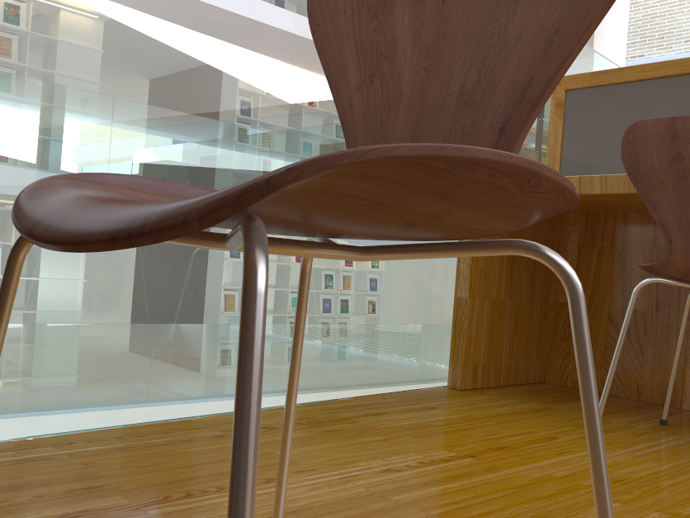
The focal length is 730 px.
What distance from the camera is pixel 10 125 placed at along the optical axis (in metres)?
1.16

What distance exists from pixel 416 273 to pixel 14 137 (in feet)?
3.76

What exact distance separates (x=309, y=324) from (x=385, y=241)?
337mm

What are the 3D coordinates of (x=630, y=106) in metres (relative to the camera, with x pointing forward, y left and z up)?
(2.32, -0.89, 0.48)

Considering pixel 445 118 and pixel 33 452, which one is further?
pixel 33 452

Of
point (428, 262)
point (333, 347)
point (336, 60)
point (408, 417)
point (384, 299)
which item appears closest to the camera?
point (336, 60)

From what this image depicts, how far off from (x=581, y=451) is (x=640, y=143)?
0.65 metres

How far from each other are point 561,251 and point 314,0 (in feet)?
5.90

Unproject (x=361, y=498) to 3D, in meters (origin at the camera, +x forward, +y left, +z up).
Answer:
(1.06, -0.02, -0.35)

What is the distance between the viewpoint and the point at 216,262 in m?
1.49

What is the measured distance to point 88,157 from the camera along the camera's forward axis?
4.15 feet

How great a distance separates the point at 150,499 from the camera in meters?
0.97

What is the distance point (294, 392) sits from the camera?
77 centimetres

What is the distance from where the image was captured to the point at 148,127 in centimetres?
135

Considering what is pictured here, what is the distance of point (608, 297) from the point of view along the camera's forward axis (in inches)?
90.0

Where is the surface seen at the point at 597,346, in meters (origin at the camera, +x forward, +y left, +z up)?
(2.30, -0.78, -0.27)

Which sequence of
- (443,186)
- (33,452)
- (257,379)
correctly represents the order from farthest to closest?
(33,452), (443,186), (257,379)

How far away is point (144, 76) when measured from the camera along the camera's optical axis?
1343 mm

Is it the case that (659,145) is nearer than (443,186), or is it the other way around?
(443,186)

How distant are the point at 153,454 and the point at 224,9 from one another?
21.9ft

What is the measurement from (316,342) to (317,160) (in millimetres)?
1420

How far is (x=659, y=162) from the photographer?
5.03 feet
